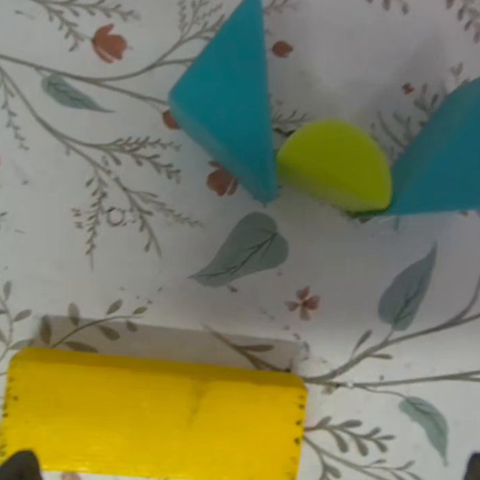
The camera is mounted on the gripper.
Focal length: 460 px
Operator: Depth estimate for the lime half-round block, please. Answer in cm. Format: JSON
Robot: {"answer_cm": 13.1}
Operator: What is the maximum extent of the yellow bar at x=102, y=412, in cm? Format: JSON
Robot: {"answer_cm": 8.9}
